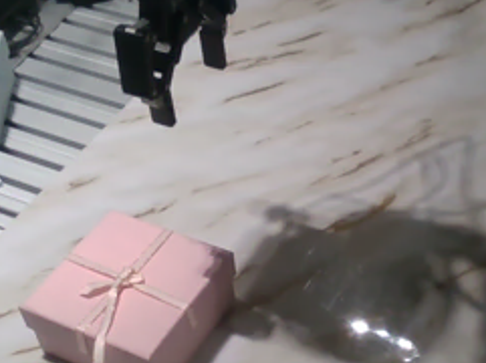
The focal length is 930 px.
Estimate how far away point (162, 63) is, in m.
0.766
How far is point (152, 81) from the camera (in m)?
0.754
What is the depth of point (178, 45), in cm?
76.4
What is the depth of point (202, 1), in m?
0.772
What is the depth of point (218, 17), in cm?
80.9
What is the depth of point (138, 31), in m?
0.724
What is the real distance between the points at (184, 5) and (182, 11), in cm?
0.9
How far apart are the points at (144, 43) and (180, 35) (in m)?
0.045
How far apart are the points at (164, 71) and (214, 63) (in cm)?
10.5
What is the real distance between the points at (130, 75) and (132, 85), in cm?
0.8
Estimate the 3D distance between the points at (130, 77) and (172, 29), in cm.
5.3
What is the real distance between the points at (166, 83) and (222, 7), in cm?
10.9
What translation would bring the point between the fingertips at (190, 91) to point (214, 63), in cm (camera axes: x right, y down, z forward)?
2.0, -3.1, 2.3
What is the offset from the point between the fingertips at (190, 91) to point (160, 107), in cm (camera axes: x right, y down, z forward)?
-1.9, 2.4, -5.1
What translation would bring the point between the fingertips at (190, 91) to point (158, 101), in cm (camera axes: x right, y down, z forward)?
-2.0, 2.0, -5.7
